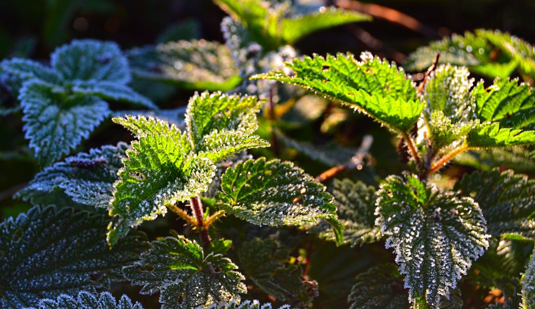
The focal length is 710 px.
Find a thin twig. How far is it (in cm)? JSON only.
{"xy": [350, 164], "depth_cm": 29.0}
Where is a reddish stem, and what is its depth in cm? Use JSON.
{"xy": [199, 219], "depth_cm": 22.4}
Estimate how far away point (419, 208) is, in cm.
22.1
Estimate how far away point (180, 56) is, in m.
0.34
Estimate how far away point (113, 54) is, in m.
0.32
